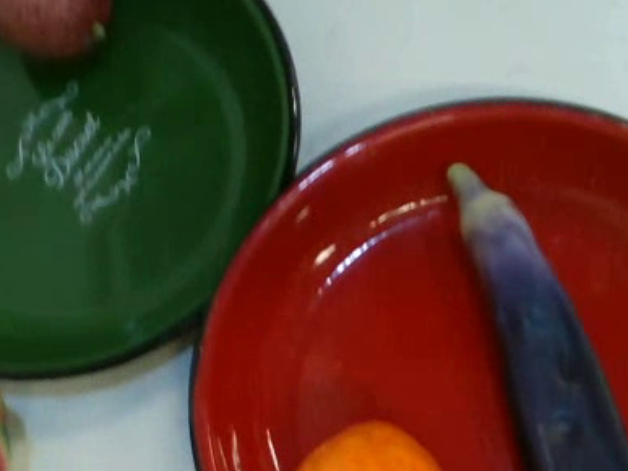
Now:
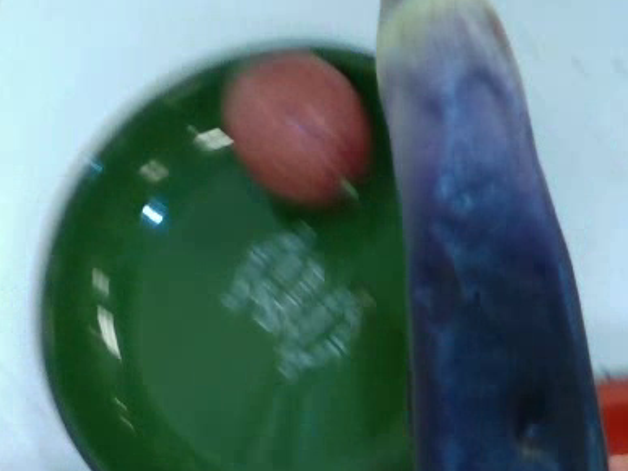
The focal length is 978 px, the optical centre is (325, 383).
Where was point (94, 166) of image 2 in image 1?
out of view
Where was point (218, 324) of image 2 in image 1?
[5, 188]
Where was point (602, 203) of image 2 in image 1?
[340, 5]
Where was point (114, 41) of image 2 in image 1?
out of view
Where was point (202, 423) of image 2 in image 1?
[9, 283]
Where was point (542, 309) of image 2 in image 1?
moved
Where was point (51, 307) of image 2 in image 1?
out of view
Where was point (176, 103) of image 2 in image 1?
out of view
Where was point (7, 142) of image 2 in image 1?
out of view
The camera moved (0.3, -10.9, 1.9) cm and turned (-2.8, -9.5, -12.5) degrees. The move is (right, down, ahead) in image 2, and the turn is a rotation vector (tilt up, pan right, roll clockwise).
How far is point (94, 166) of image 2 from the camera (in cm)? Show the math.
Same point in image 1: out of view, so can't triangulate
Depth by eye ≈ 45.3 cm
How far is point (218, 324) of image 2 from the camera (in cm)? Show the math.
Same point in image 1: (5, 188)
Lens distortion: small
Without the rotation = (5, 188) rotated by (2.8, 9.5, 12.5) degrees = (226, 100)
Parallax in y = 100 - 324 = -224 px
Pixels from centre = 100 - 383 = -283 px
Depth = (focal length * move down - pixels from centre * move ahead) / parallax = (978 * (-10.9) - (-283) * 1.9) / (-224) = (-10660.2 - (-537.7)) / (-224) = -10122.5 / (-224) = 45.2 cm
